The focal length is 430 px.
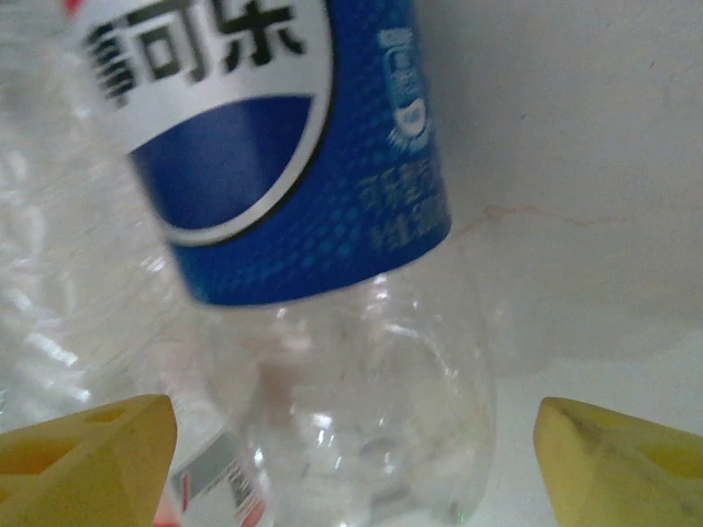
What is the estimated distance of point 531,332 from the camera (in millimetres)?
120

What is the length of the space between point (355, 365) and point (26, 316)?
0.523 feet

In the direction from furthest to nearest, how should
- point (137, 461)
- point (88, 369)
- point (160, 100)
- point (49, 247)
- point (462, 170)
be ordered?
point (88, 369)
point (49, 247)
point (462, 170)
point (137, 461)
point (160, 100)

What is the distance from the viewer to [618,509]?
0.067m

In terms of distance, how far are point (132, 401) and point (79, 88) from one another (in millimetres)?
103

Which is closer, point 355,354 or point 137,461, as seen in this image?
point 137,461

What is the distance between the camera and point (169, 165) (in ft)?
0.206

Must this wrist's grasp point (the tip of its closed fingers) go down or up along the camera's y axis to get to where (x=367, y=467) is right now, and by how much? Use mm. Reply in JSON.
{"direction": "down", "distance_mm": 40}

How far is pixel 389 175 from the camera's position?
0.218 feet

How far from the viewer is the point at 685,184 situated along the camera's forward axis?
0.307 ft

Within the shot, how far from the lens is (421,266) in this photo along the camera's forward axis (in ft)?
0.402

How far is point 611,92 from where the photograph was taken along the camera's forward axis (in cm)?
9.1

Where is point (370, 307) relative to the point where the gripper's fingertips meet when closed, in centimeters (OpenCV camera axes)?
(0.5, -2.0, 4.0)

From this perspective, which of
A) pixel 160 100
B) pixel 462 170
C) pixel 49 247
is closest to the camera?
pixel 160 100

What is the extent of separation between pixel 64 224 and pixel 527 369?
17.1 centimetres

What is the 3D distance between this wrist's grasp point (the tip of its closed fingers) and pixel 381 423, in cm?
6.0

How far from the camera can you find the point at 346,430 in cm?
15.0

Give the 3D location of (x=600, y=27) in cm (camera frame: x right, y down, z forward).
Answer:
(5.1, -4.8, 8.7)

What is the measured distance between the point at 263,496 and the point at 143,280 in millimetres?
89

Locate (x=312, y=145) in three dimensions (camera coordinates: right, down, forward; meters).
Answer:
(-0.005, -0.017, 0.061)

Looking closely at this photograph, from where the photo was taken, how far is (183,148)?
0.061 m

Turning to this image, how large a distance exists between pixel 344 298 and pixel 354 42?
0.086m

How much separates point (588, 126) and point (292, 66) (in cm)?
7.2

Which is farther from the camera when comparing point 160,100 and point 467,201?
point 467,201

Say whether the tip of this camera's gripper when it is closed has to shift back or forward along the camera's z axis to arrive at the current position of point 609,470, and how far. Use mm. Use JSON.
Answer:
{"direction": "back", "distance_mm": 25}

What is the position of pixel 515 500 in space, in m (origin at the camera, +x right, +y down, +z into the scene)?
(0.058, 0.082, 0.149)
